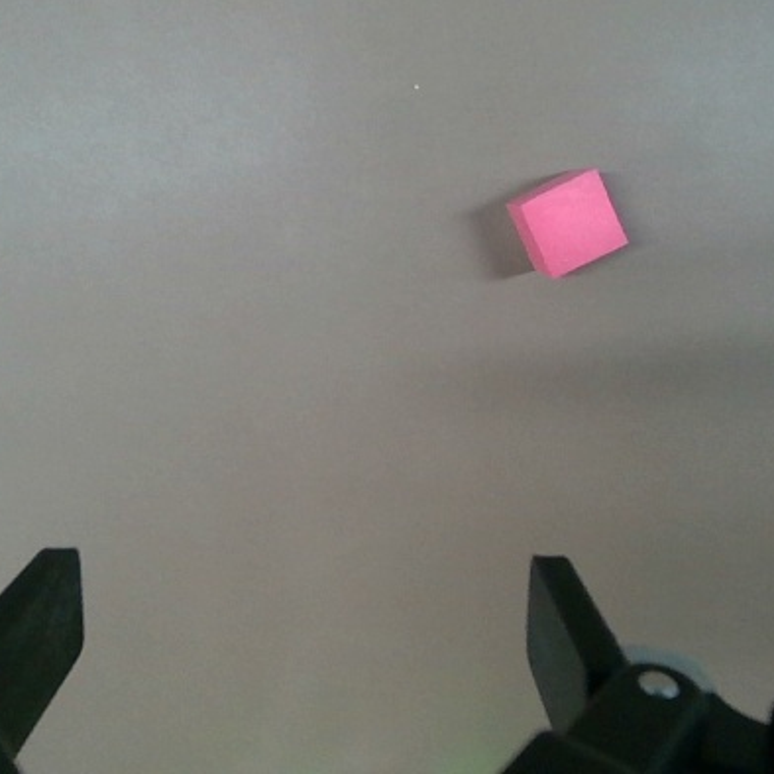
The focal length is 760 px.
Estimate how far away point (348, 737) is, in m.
0.68
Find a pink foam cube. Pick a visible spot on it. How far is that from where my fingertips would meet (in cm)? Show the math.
Where the fingertips would meet: at (306, 598), depth: about 16.4 cm
Pink foam cube: at (568, 224), depth: about 54.2 cm
Ahead = object depth - fingertip depth = 54.2 - 16.4 = 37.8 cm
Right of the fingertips: about 16.3 cm
Down from the fingertips: about -12.4 cm
Distance = sqrt(ahead^2 + right^2 + down^2) = sqrt(37.8^2 + 16.3^2 + (-12.4)^2) = 43.0 cm
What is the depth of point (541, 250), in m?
0.55
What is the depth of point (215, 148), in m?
0.60
